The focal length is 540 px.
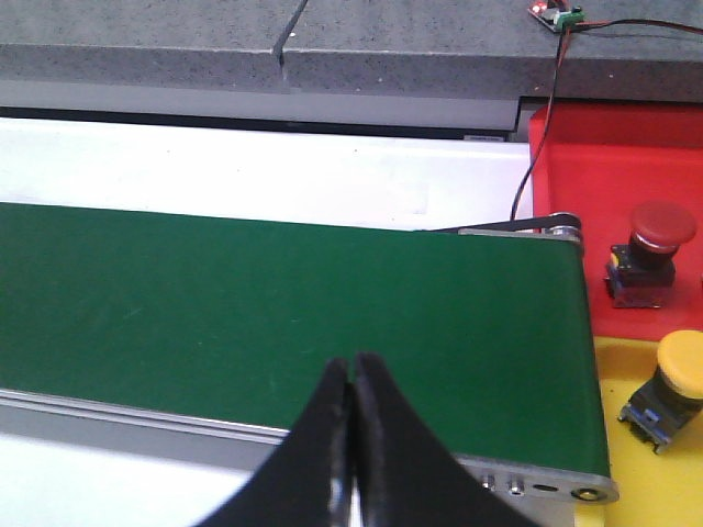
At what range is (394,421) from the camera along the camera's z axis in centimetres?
8.4

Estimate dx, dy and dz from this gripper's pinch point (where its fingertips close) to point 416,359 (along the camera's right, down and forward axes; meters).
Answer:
(0.036, 0.029, 0.189)

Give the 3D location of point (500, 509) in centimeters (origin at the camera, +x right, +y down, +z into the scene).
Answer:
(1.7, 2.9, 6.2)

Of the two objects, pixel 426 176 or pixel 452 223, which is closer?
pixel 452 223

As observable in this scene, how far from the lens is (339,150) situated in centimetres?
54.8

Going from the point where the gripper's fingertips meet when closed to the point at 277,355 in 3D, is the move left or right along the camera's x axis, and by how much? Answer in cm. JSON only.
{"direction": "left", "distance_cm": 4.4}

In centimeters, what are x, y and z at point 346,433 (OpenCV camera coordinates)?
(0.0, 2.8, 8.4)

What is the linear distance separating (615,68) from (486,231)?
0.672 ft

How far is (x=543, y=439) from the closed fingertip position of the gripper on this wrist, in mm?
189

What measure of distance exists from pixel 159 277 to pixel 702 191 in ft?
1.458

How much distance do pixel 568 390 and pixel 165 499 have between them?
0.246 metres

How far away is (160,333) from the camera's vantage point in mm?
332

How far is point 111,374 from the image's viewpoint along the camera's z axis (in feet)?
1.035

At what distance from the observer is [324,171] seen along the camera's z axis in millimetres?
529

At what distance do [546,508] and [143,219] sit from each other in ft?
1.069

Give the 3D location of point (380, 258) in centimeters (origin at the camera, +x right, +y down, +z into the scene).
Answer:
(2.1, 0.5, 35.6)

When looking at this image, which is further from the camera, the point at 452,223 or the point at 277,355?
the point at 452,223

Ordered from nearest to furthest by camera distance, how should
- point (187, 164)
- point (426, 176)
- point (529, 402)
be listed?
point (529, 402)
point (426, 176)
point (187, 164)

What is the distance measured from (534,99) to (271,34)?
0.253 metres

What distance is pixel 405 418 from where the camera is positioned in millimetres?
85

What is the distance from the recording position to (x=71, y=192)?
0.541 m

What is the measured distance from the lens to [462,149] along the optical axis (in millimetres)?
532

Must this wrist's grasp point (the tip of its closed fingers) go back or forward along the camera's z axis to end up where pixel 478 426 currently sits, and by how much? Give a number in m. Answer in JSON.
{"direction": "forward", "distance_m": 0.160}

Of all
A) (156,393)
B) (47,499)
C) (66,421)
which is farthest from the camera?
(66,421)

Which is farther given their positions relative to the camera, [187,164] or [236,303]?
[187,164]

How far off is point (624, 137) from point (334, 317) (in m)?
0.347

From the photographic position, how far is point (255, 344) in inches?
12.65
